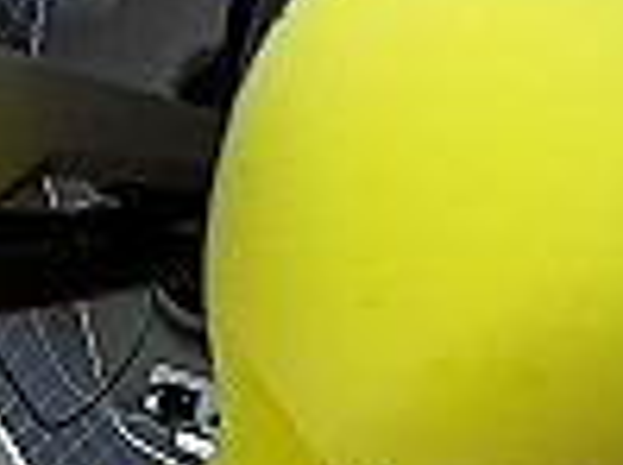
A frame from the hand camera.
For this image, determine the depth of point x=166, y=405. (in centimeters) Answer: I'd estimate 46 centimeters.
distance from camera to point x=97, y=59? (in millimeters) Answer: Approximately 531 millimeters.
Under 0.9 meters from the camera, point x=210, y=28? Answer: yes
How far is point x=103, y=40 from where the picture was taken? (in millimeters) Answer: It's about 529 millimeters away.
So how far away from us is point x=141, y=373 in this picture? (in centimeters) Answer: The depth is 48 centimeters.
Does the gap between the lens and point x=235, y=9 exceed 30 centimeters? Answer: yes
